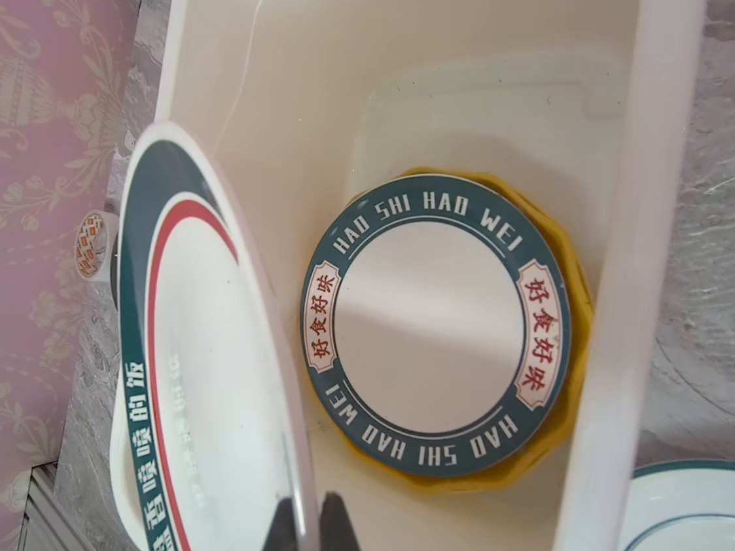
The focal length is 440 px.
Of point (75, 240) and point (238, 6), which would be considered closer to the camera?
point (238, 6)

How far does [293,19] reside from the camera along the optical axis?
274 mm

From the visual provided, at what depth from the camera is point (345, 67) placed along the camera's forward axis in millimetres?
327

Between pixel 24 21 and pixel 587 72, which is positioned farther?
pixel 24 21

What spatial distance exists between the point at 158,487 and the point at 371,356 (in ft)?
0.523

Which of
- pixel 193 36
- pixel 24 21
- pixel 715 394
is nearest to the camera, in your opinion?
pixel 193 36

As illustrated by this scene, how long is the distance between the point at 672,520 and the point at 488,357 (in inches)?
4.65

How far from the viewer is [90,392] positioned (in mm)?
566

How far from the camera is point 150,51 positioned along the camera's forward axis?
0.548 meters

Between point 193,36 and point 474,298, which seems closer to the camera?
point 193,36

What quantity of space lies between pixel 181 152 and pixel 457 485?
23.8 cm

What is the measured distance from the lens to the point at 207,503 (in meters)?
0.173

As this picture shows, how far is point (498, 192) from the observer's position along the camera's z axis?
281 mm

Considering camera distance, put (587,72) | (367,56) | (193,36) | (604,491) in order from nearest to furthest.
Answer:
(604,491), (193,36), (587,72), (367,56)

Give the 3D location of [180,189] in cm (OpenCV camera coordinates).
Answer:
(-6.3, -2.7, 13.9)

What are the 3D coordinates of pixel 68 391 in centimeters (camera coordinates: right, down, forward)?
(-48.9, 17.7, 66.1)

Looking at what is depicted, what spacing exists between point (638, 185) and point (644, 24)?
40 mm

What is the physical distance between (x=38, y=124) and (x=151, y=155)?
57.6 centimetres

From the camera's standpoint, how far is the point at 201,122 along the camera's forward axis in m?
0.244

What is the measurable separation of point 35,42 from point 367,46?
1.666ft

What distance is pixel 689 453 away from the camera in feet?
0.876

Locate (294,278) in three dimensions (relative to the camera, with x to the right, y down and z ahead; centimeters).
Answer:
(-5.7, 0.2, 33.2)

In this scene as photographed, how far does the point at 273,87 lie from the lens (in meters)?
0.285
